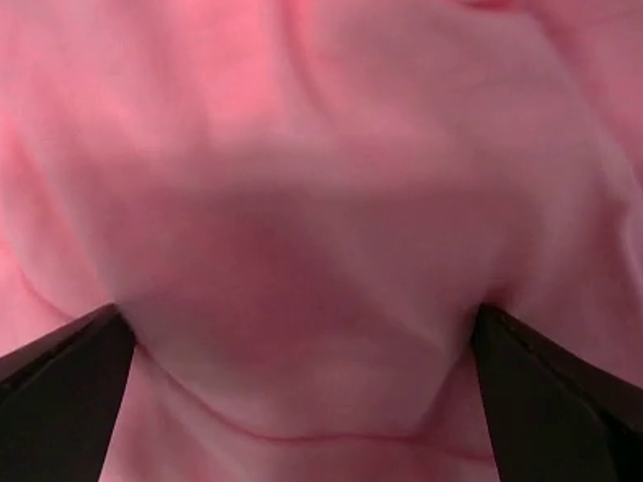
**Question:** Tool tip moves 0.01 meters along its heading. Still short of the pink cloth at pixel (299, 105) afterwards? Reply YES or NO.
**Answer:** YES

